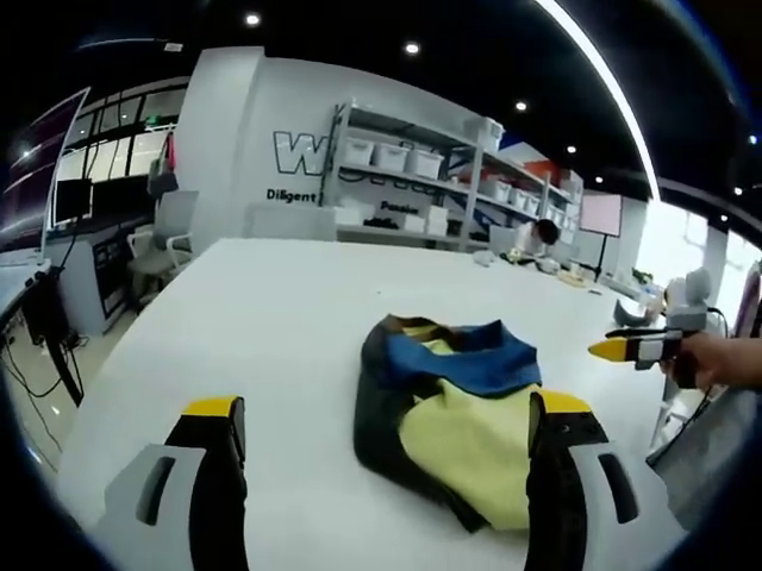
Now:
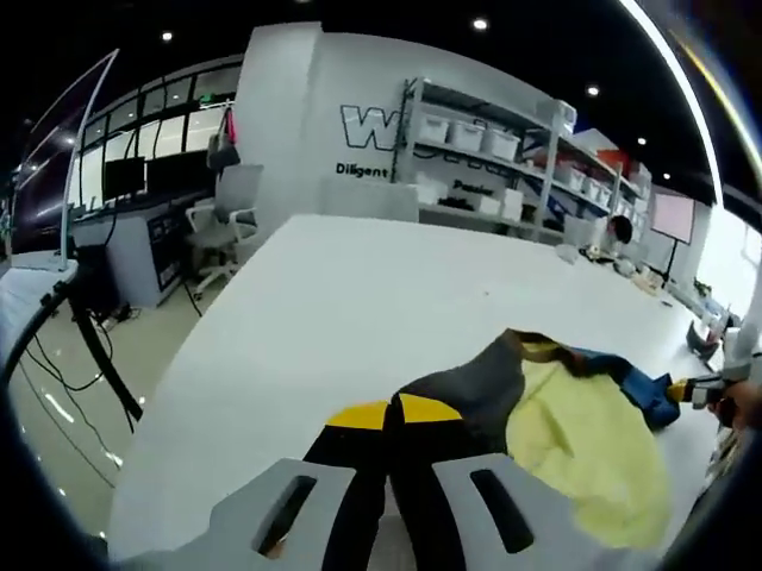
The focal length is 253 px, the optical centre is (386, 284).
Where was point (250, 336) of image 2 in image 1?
[179, 326]
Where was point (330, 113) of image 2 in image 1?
[263, 139]
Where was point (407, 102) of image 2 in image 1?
[336, 128]
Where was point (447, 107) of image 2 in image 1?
[374, 131]
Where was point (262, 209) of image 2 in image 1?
[197, 236]
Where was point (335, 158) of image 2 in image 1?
[266, 184]
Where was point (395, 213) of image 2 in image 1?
[316, 233]
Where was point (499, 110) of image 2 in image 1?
[424, 130]
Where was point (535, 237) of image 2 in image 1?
[461, 249]
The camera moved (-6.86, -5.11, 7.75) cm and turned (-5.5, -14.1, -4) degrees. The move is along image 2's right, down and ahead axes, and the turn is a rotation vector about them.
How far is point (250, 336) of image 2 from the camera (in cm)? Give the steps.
Same point in image 1: (179, 326)
Lens distortion: too large to triangulate
Estimated depth ≈ 27.8 cm
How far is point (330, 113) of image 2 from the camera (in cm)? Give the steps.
Same point in image 1: (263, 139)
Lens distortion: too large to triangulate
Estimated depth ≈ 207.6 cm
